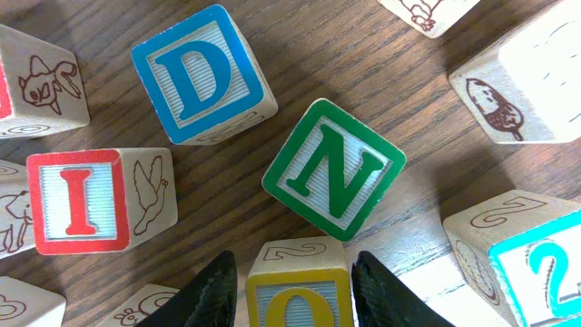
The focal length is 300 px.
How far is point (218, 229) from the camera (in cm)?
11.3
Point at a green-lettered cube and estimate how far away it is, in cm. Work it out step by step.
Location: (336, 168)
Edge pixels: (288, 139), (378, 201)
Size in the image = sqrt((378 - 288)^2 + (201 - 139)^2) = 109 px
True size: about 2.9 cm
Depth = focal length * true size / size in the image = 300 * 2.9 / 109 = 8.0 cm
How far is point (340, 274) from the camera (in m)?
0.078
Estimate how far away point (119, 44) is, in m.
0.113
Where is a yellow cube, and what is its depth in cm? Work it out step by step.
Location: (297, 282)
Edge pixels: (246, 282), (349, 282)
Size in the image = 349 - 246 = 103 px
True size: about 2.8 cm
Depth = focal length * true size / size in the image = 300 * 2.8 / 103 = 8.2 cm
